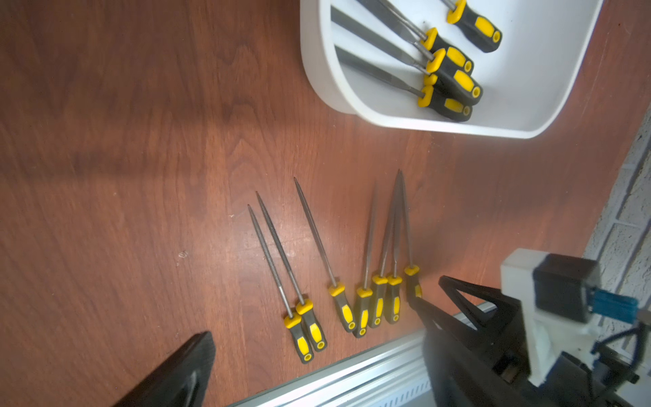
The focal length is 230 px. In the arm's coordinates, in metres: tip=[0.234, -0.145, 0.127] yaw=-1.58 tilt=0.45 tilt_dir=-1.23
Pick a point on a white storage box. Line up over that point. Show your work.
White storage box: at (525, 75)
Going straight down, the gripper lands at: (264, 229)
Error right in the image ~ 0.256 m
Error up in the image ~ 0.124 m
Image right, in the arm's axes = (cos(yaw), sin(yaw)) = (cos(-1.58), sin(-1.58)) = (-0.009, -1.000)
Image up, in the arm's axes = (-sin(yaw), cos(yaw)) = (1.000, -0.009)
Move = error right * image right + error up * image up = 0.256 * (-0.009, -1.000) + 0.124 * (1.000, -0.009) = (0.122, -0.257) m
Goal = tip + move = (0.234, -0.145) + (0.122, -0.257) = (0.356, -0.402) m
Distance to move = sqrt(0.122**2 + (-0.257)**2) = 0.284 m
Lined up before moving (within 0.02 m)? 0.284 >= 0.02, so no
